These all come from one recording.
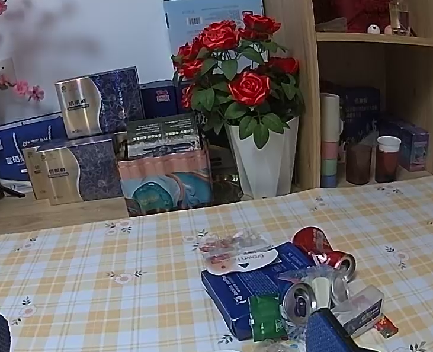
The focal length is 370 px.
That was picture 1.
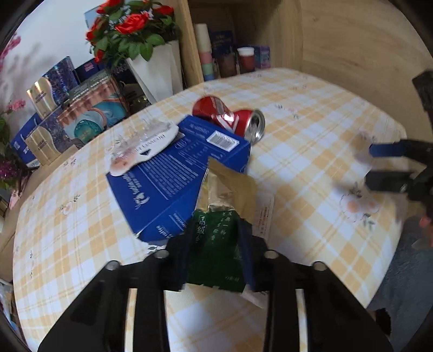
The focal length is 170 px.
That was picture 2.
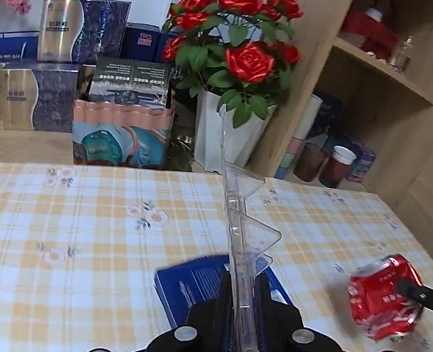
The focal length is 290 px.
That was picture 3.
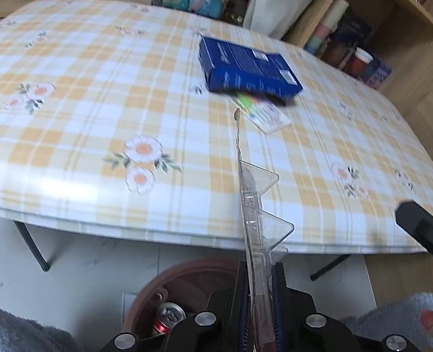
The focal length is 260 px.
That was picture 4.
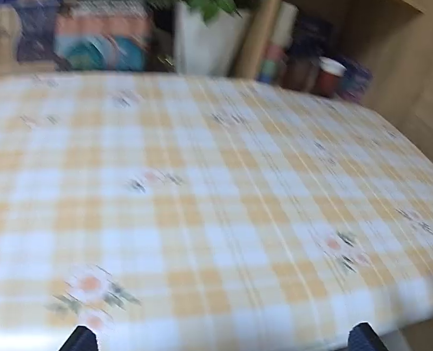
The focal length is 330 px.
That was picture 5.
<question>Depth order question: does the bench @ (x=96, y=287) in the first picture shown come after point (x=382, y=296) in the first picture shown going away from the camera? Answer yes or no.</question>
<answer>yes</answer>
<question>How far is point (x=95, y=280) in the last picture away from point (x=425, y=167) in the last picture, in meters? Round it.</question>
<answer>0.71 m</answer>
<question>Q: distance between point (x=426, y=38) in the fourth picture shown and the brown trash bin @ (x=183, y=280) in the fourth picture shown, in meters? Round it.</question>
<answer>1.03 m</answer>
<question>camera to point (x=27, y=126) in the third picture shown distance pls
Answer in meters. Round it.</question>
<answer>0.60 m</answer>
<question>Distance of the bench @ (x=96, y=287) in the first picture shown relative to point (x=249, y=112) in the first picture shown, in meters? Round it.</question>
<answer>0.44 m</answer>
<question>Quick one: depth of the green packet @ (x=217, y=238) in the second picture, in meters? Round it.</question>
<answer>0.11 m</answer>
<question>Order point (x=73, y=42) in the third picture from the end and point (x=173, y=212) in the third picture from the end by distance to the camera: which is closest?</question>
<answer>point (x=173, y=212) in the third picture from the end</answer>
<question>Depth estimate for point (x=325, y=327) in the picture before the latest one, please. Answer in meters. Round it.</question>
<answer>0.06 m</answer>
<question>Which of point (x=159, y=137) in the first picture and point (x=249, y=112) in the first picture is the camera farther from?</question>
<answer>point (x=159, y=137) in the first picture</answer>
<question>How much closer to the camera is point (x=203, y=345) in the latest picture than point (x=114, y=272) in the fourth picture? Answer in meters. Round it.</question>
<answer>0.38 m</answer>
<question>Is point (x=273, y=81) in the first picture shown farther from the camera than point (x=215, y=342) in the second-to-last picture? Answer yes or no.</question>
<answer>yes</answer>
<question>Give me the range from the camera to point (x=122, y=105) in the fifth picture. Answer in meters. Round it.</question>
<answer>0.53 m</answer>
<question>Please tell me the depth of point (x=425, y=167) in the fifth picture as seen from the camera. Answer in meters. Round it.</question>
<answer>0.65 m</answer>
